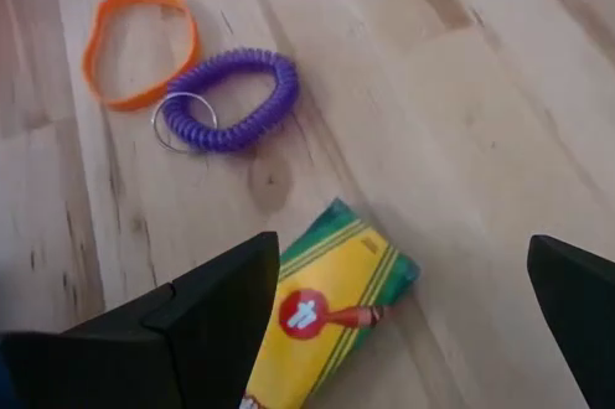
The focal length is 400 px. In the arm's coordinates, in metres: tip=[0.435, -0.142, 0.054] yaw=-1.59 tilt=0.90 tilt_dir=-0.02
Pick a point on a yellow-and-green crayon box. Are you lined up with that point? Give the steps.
Yellow-and-green crayon box: pixel (329, 316)
Going straight down, the gripper lands at: (401, 281)
Gap right in the picture ~ -0.022 m
Gap up in the picture ~ -0.011 m
Picture right, in the arm's axes = (cos(yaw), sin(yaw)) = (cos(-1.59), sin(-1.59)) = (-0.019, -1.000)
Picture up, in the arm's axes = (-sin(yaw), cos(yaw)) = (1.000, -0.019)
Move = gap right * picture right + gap up * picture up = -0.022 * (-0.019, -1.000) + (-0.011) * (1.000, -0.019) = (-0.011, 0.022) m
New position = tip + move = (0.435, -0.142) + (-0.011, 0.022) = (0.424, -0.120) m
Length of the move = sqrt((-0.011)**2 + 0.022**2) = 0.025 m
Lined up (within 0.02 m)? 0.025 >= 0.02, so no
